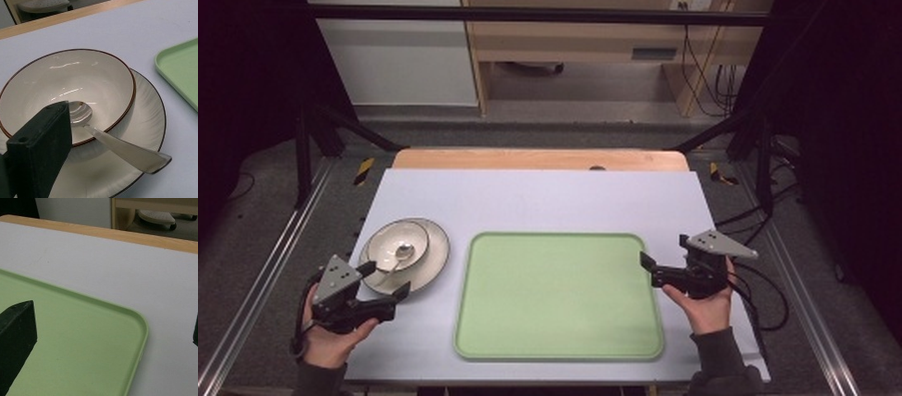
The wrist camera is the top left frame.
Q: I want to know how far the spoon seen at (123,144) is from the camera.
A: Estimated at 10.0 centimetres.
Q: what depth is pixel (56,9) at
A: About 172.7 centimetres from the camera.
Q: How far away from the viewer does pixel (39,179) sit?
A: Around 7.1 centimetres.
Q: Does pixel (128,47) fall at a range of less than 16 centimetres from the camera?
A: no
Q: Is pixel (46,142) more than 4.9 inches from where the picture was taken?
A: no
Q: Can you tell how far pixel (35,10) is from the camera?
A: It's roughly 170.4 centimetres from the lens.
